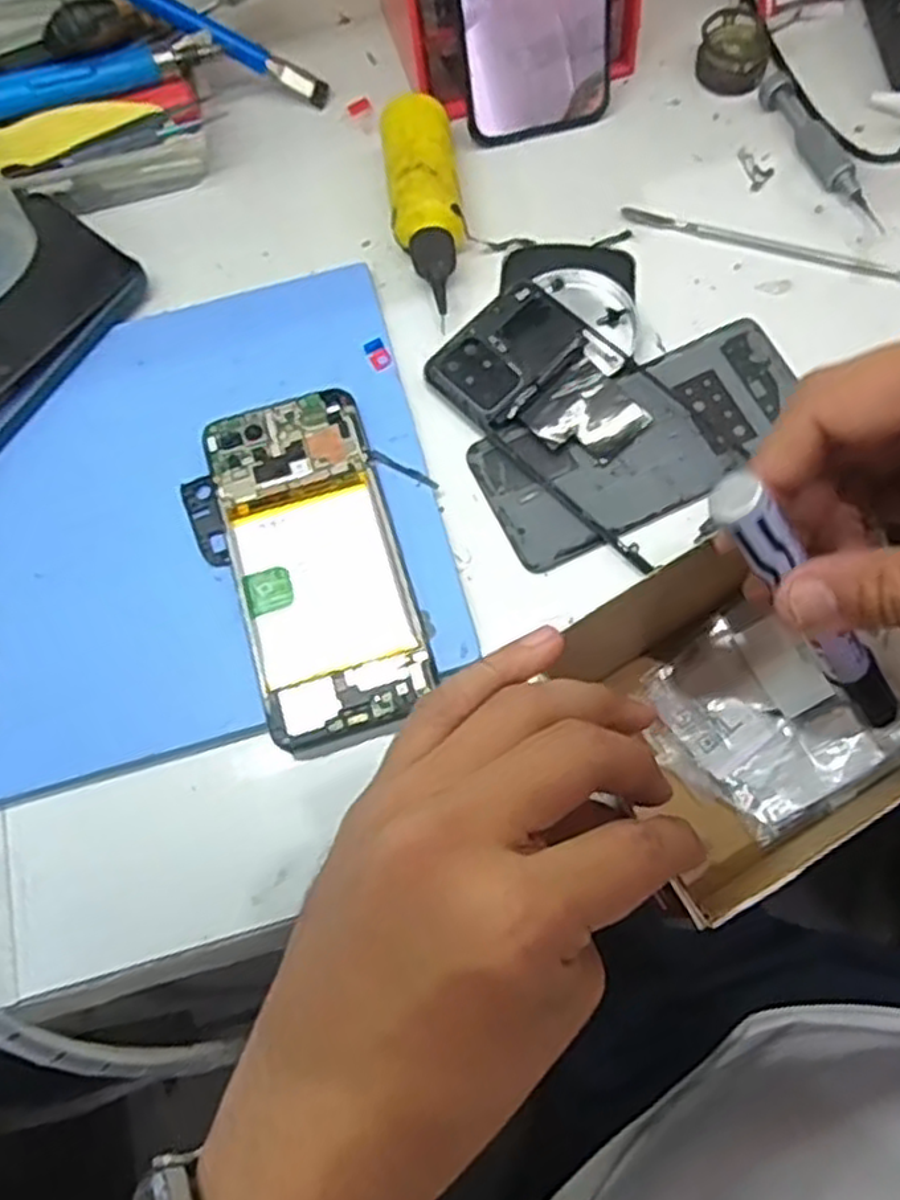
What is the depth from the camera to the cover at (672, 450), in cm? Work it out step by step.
Edges: (492, 514), (792, 374)
Physical span parallel to the image plane ≈ 15.3 cm
Span in pixels = √((792 − 492)² + (514 − 374)²) = 331 px
Focal length ≈ 860 px
Depth = focal length × physical span ÷ span in pixels = 860 × 15.3 ÷ 331 = 39.8 cm
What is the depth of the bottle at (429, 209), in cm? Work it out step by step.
Edges: (406, 92), (443, 328)
Physical span parallel to the image plane ≈ 12.0 cm
Span in pixels = √((443 − 406)² + (328 − 92)²) = 239 px
Depth = focal length × physical span ÷ span in pixels = 860 × 12.0 ÷ 239 = 43.2 cm
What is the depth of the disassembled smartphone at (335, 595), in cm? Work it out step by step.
Edges: (278, 403), (363, 738)
Physical span parallel to the image plane ≈ 14.9 cm
Span in pixels = √((363 − 278)² + (738 − 403)²) = 346 px
Depth = focal length × physical span ÷ span in pixels = 860 × 14.9 ÷ 346 = 37.0 cm
